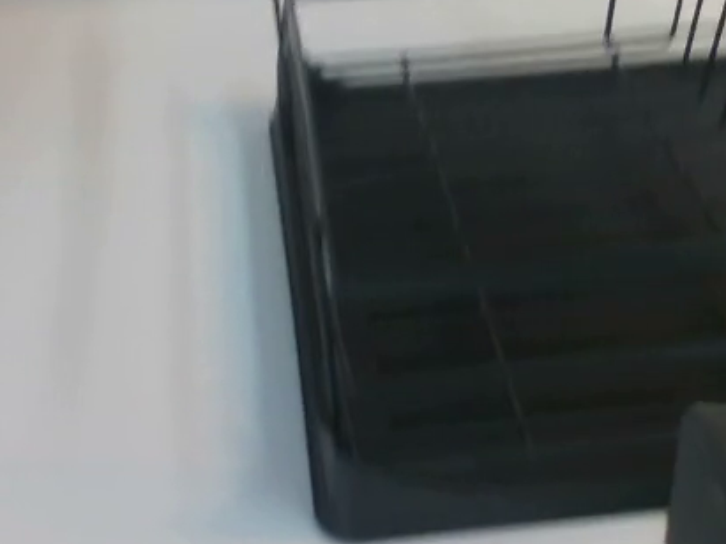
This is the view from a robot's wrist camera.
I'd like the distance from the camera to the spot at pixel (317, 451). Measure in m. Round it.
0.42 metres
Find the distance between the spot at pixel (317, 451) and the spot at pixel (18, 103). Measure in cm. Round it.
36 centimetres
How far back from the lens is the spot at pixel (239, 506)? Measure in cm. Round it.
43 centimetres
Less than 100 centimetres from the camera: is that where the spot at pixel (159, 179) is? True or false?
true
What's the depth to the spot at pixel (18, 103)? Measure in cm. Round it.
67 centimetres
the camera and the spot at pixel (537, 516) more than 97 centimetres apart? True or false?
false
